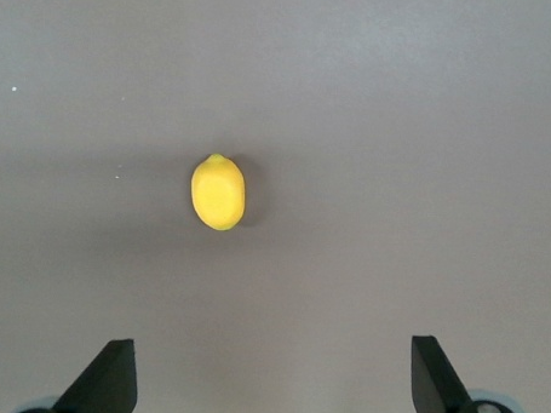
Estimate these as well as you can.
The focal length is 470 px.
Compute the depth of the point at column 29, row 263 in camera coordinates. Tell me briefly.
The depth of the point at column 29, row 263 is 63.3 centimeters.

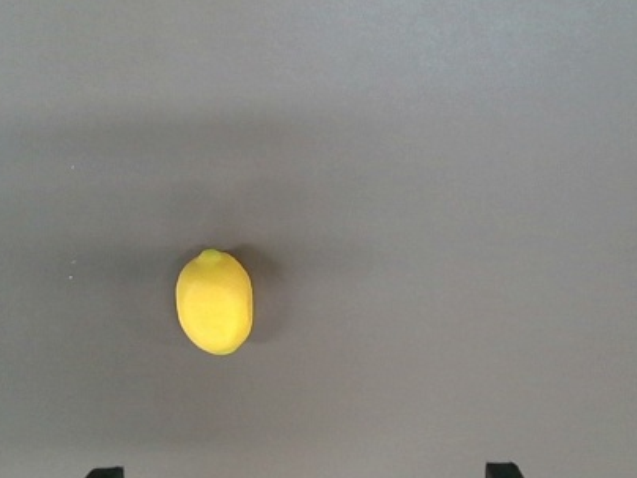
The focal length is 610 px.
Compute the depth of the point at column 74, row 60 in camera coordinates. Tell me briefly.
The depth of the point at column 74, row 60 is 49.2 centimeters.

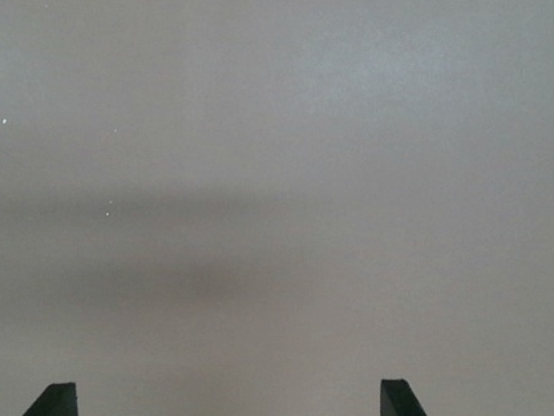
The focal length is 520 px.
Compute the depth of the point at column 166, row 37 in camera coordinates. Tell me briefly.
The depth of the point at column 166, row 37 is 56.2 centimeters.

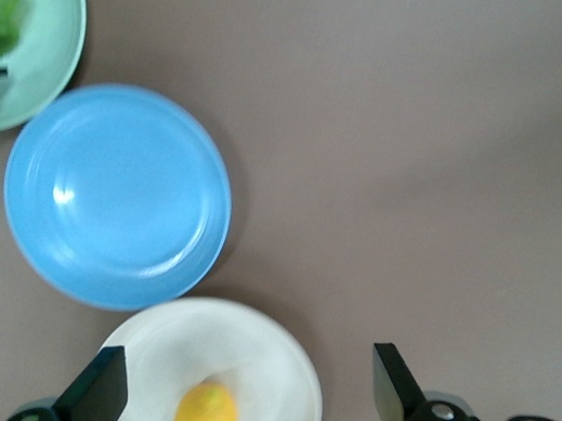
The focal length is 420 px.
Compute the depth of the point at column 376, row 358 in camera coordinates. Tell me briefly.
The depth of the point at column 376, row 358 is 14.2 centimeters.

